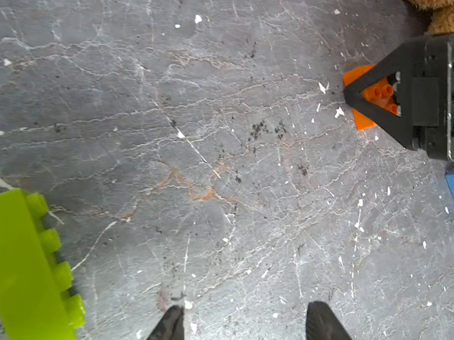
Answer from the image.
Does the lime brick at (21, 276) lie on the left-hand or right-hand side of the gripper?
left
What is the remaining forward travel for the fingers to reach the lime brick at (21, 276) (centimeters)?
2.5 centimeters
